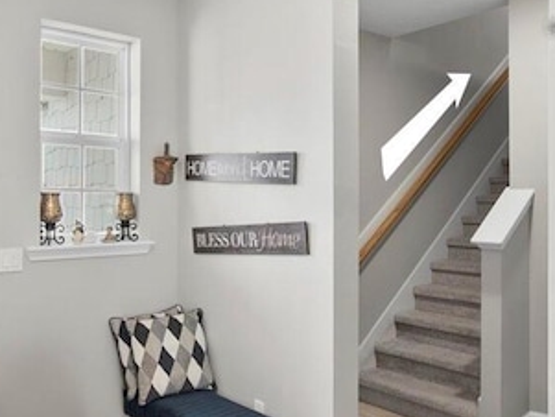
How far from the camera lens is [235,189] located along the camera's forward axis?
2850 millimetres

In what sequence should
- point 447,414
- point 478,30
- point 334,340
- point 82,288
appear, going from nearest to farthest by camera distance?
1. point 334,340
2. point 82,288
3. point 447,414
4. point 478,30

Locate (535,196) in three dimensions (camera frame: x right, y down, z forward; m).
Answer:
(1.49, -0.07, 3.35)

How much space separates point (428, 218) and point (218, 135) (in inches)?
94.0

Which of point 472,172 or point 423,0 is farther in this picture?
point 472,172

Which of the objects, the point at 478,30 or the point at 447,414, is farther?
the point at 478,30

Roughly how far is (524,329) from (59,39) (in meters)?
3.11

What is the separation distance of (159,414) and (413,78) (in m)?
3.25

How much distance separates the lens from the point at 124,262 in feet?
9.86

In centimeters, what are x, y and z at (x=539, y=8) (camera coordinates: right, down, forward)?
(152, -117, 340)

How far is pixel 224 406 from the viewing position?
8.75ft

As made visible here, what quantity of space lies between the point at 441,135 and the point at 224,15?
2.56m

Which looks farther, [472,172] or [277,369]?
[472,172]

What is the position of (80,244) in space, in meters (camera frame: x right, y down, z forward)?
(-1.04, 0.19, 2.85)

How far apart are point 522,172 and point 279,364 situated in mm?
1922

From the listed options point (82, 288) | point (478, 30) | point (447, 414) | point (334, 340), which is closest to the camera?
point (334, 340)

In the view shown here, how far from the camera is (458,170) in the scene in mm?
5021

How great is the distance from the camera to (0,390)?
8.37ft

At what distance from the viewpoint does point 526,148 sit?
135 inches

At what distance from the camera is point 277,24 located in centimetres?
261

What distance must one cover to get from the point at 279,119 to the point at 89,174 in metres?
1.15

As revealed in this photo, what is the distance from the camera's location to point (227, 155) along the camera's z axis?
2.87 meters

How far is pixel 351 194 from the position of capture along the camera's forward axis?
2458mm
